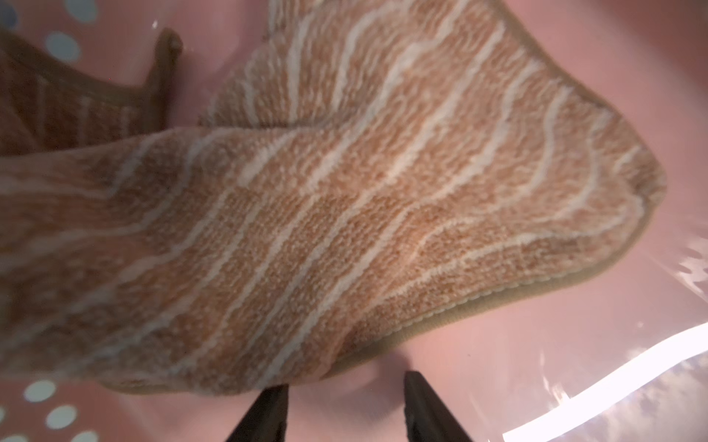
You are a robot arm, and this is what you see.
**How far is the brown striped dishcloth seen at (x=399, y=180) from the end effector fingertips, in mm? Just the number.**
70

